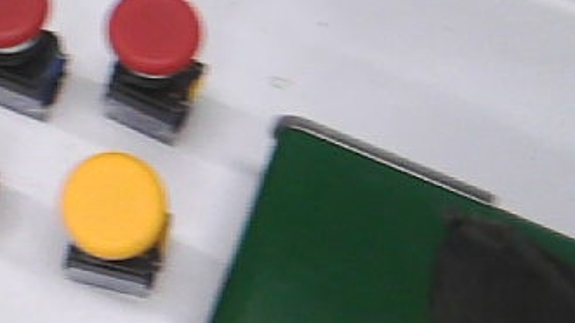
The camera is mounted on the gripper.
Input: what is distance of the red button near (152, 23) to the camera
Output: 32.5 centimeters
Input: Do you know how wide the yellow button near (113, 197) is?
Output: 3.6 centimeters
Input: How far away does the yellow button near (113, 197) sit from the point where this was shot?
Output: 29.3 centimeters
